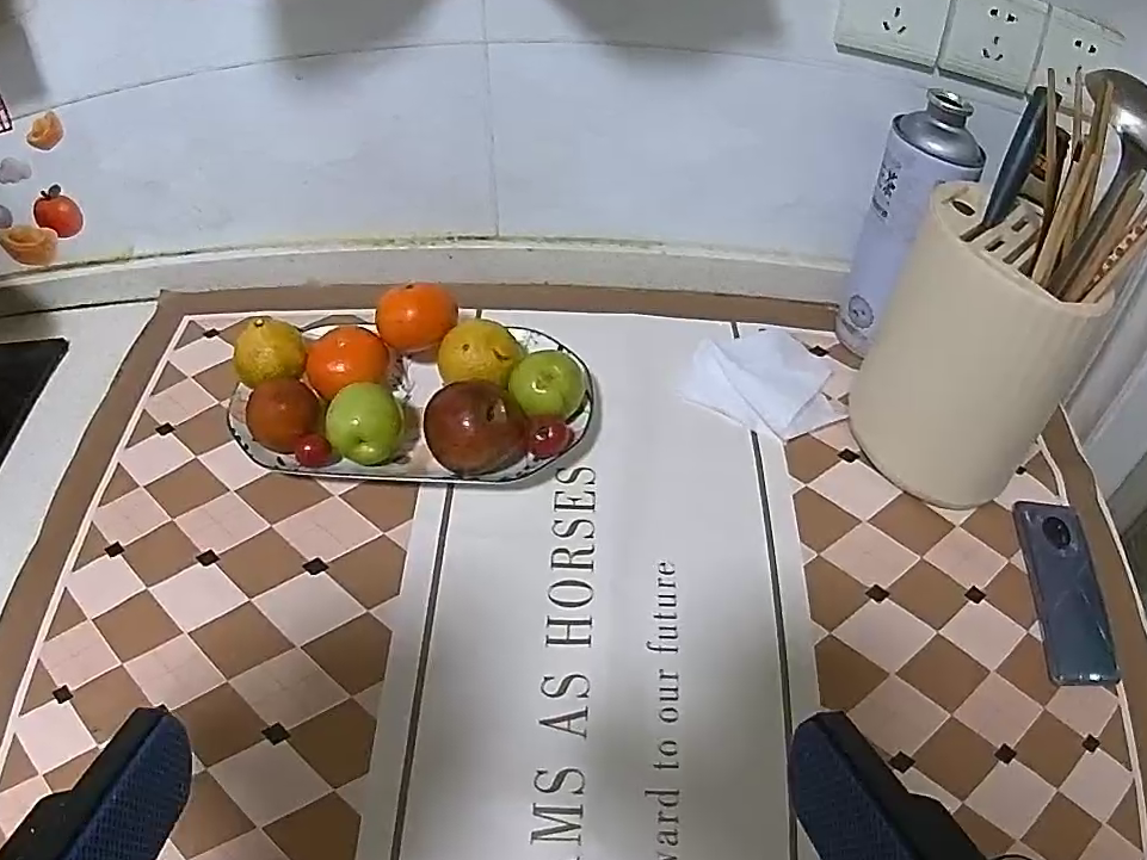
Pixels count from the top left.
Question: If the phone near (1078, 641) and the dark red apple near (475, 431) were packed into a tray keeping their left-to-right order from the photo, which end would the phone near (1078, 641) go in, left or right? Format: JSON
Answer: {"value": "right"}

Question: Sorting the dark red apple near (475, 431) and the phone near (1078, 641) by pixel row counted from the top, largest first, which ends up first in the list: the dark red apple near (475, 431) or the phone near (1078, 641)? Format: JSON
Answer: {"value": "the phone"}

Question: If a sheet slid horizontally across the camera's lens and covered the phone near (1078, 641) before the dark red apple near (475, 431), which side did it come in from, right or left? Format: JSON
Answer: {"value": "right"}

